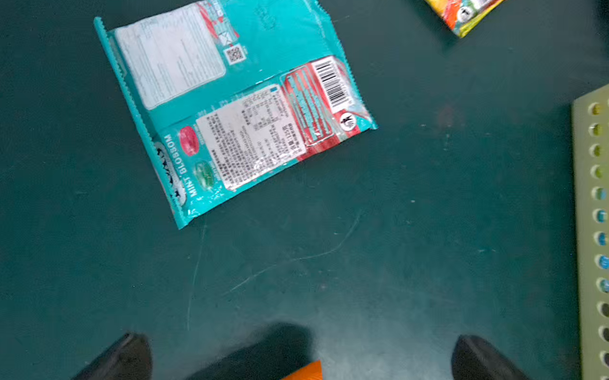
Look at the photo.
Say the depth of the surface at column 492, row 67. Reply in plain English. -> I'd estimate 9.9 inches.
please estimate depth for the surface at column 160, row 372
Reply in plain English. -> Approximately 8.4 inches.
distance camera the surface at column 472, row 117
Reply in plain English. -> Maybe 9.7 inches.
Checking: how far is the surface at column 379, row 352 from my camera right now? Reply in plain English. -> Depth: 8.9 inches.
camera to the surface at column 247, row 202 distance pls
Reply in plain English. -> 8.9 inches from the camera.
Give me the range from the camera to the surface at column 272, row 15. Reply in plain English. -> Close to 8.6 inches.
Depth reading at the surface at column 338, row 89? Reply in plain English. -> The depth is 8.7 inches.
